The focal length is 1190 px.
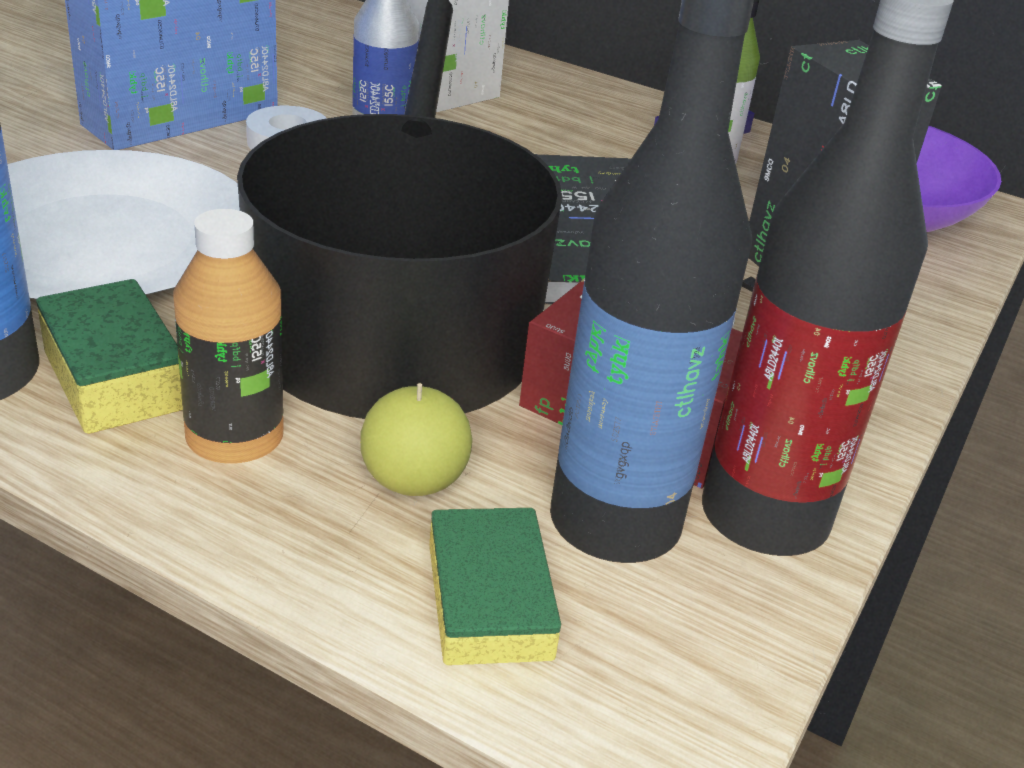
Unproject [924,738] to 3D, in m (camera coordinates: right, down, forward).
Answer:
(0.560, 0.481, 1.615)

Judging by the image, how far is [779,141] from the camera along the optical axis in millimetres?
877

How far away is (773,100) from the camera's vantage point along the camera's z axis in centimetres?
121.3

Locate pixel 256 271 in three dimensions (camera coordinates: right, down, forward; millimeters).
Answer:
(-136, -60, 632)

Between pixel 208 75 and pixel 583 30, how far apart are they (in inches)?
17.65

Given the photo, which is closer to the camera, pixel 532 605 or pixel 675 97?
pixel 675 97

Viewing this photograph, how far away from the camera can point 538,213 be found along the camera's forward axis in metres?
0.79

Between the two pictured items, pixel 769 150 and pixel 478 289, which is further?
pixel 769 150

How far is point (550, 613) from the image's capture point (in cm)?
57.4

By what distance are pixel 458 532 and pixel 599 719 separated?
4.72 inches

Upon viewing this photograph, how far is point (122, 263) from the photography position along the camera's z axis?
0.84m

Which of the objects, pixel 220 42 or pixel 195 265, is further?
pixel 220 42

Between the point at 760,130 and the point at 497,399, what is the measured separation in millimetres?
534

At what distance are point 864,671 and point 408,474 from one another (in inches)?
41.38

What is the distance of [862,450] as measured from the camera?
74.8 centimetres

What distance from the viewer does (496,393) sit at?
2.458 ft

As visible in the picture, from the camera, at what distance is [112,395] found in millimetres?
682
